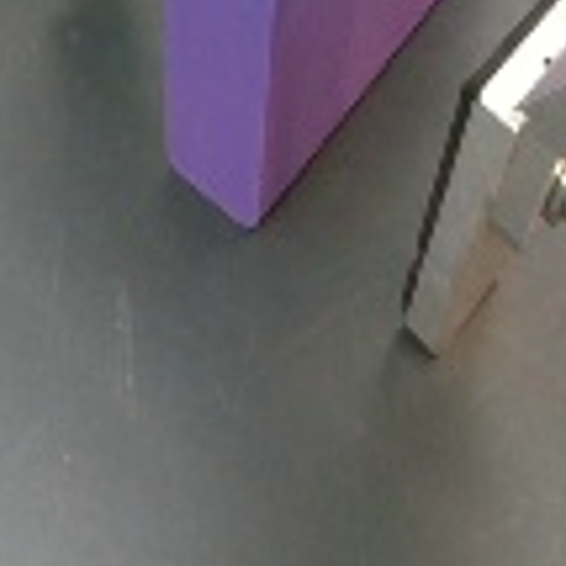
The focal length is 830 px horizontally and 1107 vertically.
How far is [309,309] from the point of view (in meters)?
0.134

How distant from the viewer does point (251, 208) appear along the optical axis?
0.138 meters

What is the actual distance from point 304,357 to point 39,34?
77mm

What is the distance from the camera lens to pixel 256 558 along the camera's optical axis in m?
0.113

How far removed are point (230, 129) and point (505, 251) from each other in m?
0.045

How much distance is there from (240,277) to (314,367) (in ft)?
0.057

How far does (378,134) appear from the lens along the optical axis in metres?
0.156

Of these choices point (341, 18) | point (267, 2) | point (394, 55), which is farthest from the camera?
point (394, 55)

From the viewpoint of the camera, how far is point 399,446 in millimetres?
123

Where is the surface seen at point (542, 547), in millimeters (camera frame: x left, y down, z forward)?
(-35, 27, 118)

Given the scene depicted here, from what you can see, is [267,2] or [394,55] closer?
[267,2]

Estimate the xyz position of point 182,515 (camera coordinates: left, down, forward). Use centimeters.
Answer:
(1.4, 2.4, 11.4)

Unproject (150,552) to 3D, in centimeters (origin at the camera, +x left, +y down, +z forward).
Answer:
(1.8, 2.7, 11.1)

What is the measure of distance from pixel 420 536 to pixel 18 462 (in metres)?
0.057

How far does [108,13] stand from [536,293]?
0.092 metres

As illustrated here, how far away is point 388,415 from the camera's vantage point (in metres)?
0.126

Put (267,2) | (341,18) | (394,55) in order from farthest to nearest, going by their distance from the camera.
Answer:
(394,55), (341,18), (267,2)

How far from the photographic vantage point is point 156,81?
0.158 metres

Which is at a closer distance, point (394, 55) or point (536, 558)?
point (536, 558)

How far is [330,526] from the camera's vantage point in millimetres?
116

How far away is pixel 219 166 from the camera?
0.138 m
